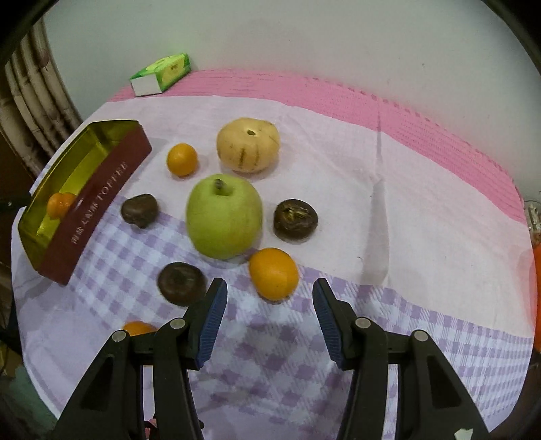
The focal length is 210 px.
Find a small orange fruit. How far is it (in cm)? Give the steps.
Location: (273, 271)
Opposite edges: (262, 249), (285, 297)
Apparent size = √((285 - 262)² + (297 - 249)²) = 53 px
Physical size ≈ 3.8 cm
Depth = focal length · physical size / apparent size = 210 · 3.8 / 53 = 15.1 cm
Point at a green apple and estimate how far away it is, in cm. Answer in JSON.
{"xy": [224, 210], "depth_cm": 13.2}
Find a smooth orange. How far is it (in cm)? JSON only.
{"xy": [136, 327], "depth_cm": 12.5}
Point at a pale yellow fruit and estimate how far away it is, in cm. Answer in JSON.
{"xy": [247, 143], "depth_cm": 18.2}
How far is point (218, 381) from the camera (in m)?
0.130
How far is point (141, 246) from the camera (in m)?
0.182
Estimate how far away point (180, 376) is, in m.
0.050
